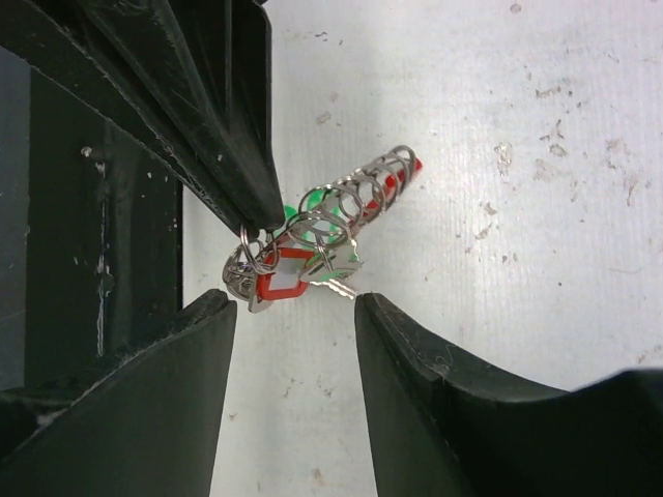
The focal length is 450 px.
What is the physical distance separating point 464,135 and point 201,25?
8.22 inches

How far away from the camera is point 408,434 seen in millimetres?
83

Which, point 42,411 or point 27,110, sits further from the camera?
point 27,110

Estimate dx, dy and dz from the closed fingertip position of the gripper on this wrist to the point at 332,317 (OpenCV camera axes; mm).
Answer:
(13, 29, 159)

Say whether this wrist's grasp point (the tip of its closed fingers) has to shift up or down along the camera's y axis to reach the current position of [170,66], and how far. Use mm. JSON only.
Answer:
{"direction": "up", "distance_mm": 66}

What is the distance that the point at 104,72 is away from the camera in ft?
0.38

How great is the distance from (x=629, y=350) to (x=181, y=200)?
311mm

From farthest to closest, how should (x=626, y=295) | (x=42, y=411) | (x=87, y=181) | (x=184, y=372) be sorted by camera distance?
1. (x=87, y=181)
2. (x=626, y=295)
3. (x=184, y=372)
4. (x=42, y=411)

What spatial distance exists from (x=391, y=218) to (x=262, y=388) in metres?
0.15

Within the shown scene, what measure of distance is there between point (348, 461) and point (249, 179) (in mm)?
232

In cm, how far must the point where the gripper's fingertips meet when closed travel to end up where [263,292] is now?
2.0

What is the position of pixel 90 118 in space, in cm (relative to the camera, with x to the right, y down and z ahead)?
(-19.3, -10.4, 34.5)

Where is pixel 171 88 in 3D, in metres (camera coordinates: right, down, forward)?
(-0.043, -0.043, 0.118)

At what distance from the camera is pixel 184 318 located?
0.367ft

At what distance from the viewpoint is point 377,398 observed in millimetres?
115

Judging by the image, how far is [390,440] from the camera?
0.10 m

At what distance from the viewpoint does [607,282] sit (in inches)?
11.19

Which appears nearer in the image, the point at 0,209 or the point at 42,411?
the point at 42,411

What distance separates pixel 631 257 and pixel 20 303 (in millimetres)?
439

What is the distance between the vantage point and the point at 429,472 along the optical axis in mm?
71

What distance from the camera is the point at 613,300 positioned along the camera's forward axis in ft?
0.93

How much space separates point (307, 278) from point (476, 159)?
17.9 centimetres

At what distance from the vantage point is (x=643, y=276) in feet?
0.92

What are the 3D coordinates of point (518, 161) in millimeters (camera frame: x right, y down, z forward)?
(120, -56, 297)

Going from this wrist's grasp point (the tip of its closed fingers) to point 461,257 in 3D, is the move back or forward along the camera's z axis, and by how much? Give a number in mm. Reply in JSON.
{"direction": "forward", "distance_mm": 149}

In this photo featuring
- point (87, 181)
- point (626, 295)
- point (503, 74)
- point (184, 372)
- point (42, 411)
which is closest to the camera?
point (42, 411)

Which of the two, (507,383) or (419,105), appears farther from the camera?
(419,105)
